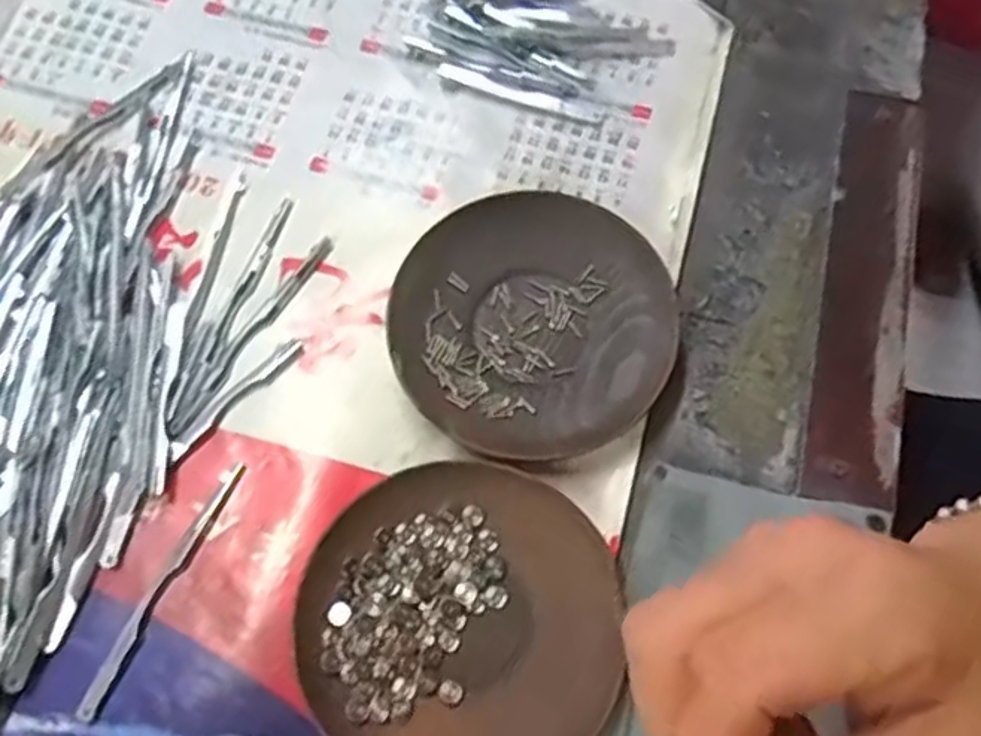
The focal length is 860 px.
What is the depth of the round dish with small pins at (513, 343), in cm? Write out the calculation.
Edge pixels: (385, 327), (678, 327)
Real size ~ 12.2 cm
Apparent size = 678 - 385 = 293 px
Distance = focal length * real size / apparent size = 860 * 12.2 / 293 = 35.8 cm
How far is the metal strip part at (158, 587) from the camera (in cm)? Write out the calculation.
Edge pixels: (236, 464), (79, 720)
Real size ~ 11.3 cm
Apparent size = sqrt((236 - 79)**2 + (720 - 464)**2) = 300 px
Distance = focal length * real size / apparent size = 860 * 11.3 / 300 = 32.4 cm
